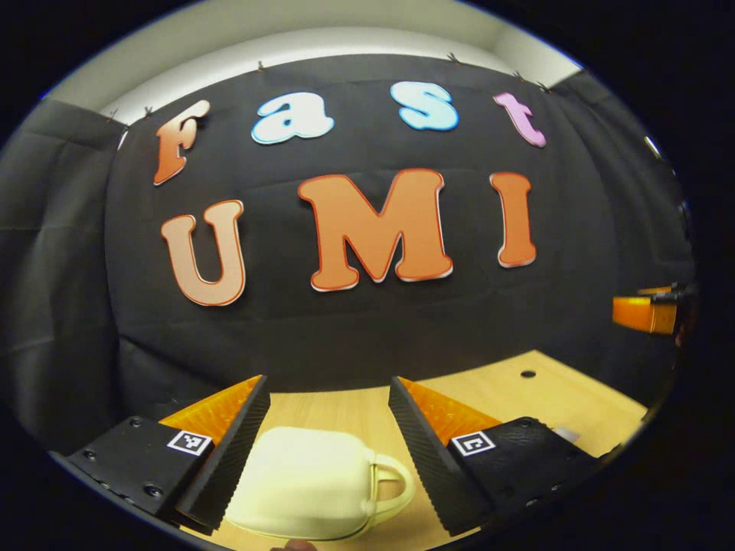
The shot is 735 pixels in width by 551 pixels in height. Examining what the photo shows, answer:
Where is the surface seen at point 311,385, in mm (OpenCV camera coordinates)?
(-157, 377, 657)

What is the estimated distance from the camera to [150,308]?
0.555m

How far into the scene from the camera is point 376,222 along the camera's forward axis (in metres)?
0.548

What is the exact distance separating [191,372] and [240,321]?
32.9 centimetres

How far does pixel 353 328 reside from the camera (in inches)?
23.96

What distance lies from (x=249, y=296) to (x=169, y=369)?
0.492 m

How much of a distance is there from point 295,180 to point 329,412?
69.9 centimetres

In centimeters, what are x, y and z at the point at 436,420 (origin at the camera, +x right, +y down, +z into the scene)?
(3.5, 7.4, 9.1)

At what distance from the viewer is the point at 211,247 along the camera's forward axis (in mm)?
552

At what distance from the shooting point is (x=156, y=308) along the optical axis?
1.839ft

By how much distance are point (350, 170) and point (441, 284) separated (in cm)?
37.5

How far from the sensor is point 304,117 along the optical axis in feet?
1.574

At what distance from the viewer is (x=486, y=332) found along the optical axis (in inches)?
24.41

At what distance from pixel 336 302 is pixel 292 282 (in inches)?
4.91

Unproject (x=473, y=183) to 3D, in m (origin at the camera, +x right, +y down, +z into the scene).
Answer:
(0.271, -0.256, 0.530)

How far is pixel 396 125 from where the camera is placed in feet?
1.608

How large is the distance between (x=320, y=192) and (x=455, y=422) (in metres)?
0.549

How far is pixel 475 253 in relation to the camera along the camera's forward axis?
56.8cm
